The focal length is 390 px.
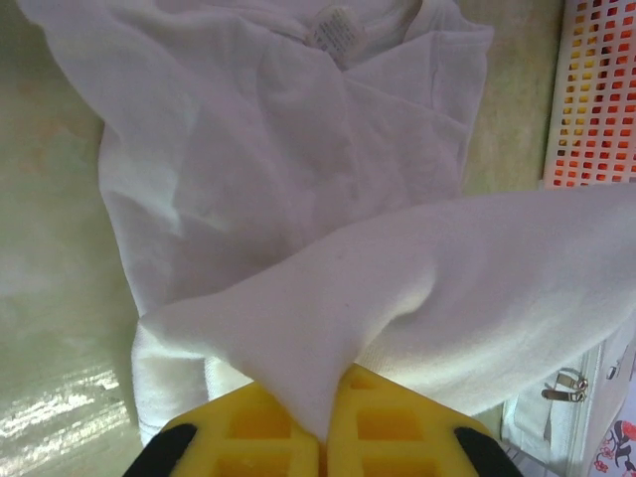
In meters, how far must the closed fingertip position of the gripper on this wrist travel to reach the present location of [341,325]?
0.017

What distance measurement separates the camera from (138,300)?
6.60 inches

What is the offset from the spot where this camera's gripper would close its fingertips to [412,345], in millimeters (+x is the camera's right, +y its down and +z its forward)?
(27, 1, 18)

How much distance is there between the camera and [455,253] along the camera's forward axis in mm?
123

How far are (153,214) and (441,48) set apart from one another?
222 mm

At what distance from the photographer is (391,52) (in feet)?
0.793

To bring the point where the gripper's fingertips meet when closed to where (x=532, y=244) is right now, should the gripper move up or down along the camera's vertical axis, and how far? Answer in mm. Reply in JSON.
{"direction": "up", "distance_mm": 27}

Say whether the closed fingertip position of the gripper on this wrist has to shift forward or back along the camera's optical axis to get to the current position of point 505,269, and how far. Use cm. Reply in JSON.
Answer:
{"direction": "forward", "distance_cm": 3.9}

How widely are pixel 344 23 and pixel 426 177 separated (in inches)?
4.64

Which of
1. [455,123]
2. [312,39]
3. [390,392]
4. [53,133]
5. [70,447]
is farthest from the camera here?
[455,123]

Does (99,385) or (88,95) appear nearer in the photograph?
(88,95)

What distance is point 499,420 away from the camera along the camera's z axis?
0.509 meters

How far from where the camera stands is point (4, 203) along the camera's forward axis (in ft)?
0.442

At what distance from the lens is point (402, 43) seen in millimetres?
248

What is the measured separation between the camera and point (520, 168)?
400 millimetres

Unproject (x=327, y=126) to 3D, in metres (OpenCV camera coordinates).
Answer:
(0.005, -0.062, 0.218)

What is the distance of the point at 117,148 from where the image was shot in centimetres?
15.2

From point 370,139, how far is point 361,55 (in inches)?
1.92

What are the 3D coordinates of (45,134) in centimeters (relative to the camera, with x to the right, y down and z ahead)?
(-9.8, -3.7, 13.8)

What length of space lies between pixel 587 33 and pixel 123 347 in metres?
0.460

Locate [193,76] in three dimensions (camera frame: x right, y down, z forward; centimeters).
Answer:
(-5.3, -6.9, 16.6)

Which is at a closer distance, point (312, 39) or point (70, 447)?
point (70, 447)

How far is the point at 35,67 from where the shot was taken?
0.436ft

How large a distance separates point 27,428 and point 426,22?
12.04 inches

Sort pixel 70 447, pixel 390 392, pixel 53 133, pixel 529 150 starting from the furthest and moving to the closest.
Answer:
1. pixel 529 150
2. pixel 70 447
3. pixel 53 133
4. pixel 390 392

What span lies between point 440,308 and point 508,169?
1.032 ft

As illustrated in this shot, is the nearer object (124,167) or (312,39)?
(124,167)
